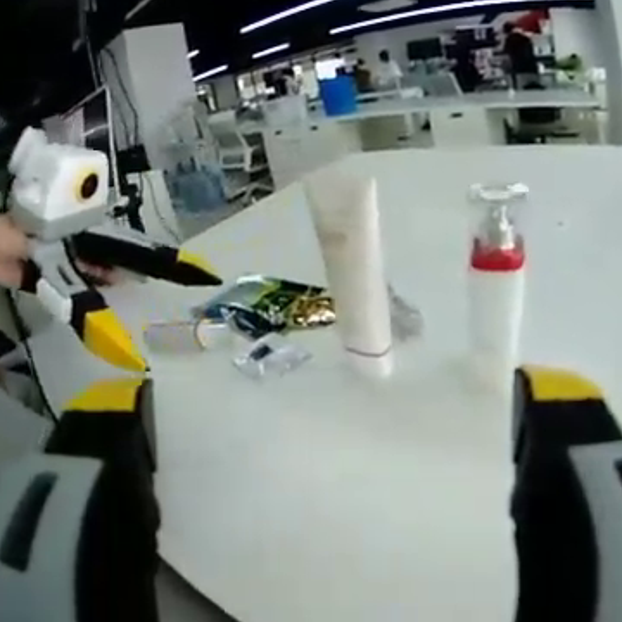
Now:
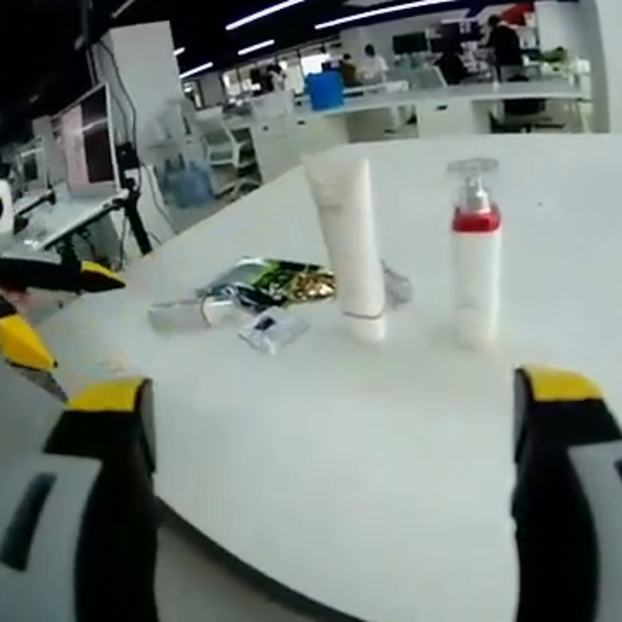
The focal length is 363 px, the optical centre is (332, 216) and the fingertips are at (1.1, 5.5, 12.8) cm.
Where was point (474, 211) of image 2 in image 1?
[496, 245]
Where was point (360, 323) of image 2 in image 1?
[364, 361]
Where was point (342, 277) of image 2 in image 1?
[345, 311]
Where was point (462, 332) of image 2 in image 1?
[476, 373]
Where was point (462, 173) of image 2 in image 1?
[484, 204]
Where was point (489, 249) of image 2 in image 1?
[511, 288]
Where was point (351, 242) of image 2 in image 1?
[356, 274]
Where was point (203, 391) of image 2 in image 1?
[195, 421]
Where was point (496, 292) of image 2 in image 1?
[516, 334]
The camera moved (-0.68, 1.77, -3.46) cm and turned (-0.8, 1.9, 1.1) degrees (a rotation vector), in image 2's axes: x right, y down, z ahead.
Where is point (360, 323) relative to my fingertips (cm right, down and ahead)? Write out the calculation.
In image 1: (364, 361)
Lens distortion: too large to triangulate
Estimated depth ≈ 33.3 cm
Right of the camera ≈ 2.6 cm
Down from the camera ≈ 10.2 cm
Offset = (right, down, depth) - fingertips = (2.6, 10.2, 33.3) - (1.1, 5.5, 12.8) = (1.5, 4.7, 20.5) cm
Between the fingers? no
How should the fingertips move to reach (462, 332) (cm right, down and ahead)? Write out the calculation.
In image 1: (476, 373)
Lens distortion: too large to triangulate
Estimated depth ≈ 29.7 cm
Right of the camera ≈ 11.6 cm
Down from the camera ≈ 10.3 cm
Offset = (right, down, depth) - fingertips = (11.6, 10.3, 29.7) - (1.1, 5.5, 12.8) = (10.5, 4.8, 16.9) cm
Between the fingers? no
